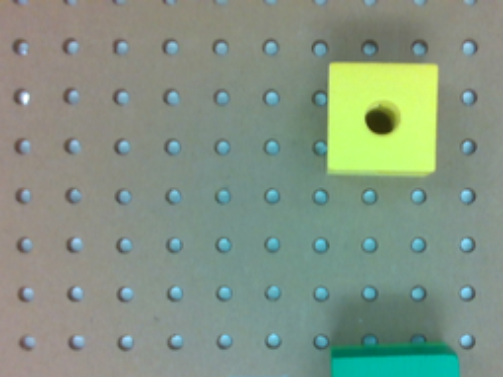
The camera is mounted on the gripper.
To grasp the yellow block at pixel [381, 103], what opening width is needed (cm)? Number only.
4.9

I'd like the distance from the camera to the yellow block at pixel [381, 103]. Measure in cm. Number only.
28.7

